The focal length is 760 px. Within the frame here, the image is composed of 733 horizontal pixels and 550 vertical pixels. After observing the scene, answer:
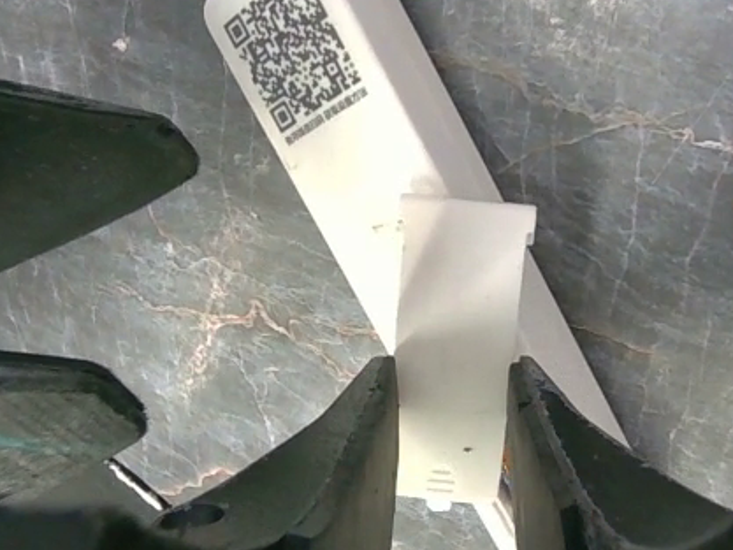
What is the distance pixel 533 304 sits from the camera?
15.9 cm

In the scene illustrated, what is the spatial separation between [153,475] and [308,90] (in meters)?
0.19

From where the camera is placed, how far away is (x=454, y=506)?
0.21m

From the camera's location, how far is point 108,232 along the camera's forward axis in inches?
9.85

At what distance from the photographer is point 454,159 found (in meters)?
0.15

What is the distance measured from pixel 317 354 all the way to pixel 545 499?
0.14 metres

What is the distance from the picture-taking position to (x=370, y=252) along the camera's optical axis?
16.5 centimetres

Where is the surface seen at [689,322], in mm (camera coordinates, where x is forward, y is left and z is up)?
(152, -68, -10)

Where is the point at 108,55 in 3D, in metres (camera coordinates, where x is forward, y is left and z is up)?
(0.218, 0.070, 0.060)

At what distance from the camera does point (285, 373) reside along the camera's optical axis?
22.8 cm

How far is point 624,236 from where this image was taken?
15.3cm

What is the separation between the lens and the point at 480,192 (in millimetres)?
155

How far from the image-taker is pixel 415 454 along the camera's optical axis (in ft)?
0.52

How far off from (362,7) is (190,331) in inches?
5.19

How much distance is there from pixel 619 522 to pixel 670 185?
93 mm

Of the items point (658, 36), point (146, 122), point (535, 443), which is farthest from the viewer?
point (146, 122)

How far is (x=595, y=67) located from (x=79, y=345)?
21.3cm

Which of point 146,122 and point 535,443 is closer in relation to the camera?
point 535,443

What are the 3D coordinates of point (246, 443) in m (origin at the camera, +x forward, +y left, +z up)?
(0.253, 0.038, -0.055)

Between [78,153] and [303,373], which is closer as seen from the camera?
[78,153]

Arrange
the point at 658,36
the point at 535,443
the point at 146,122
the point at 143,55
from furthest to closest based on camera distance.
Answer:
1. the point at 143,55
2. the point at 146,122
3. the point at 658,36
4. the point at 535,443

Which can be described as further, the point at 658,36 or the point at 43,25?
the point at 43,25

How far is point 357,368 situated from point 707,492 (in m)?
0.10
